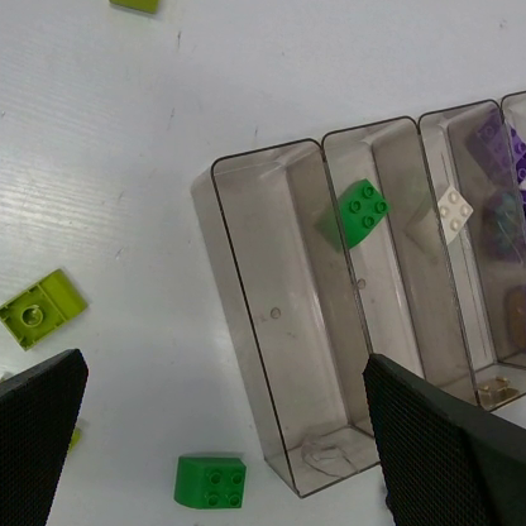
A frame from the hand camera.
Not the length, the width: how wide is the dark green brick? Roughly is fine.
50 mm

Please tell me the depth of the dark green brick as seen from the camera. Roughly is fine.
352 mm

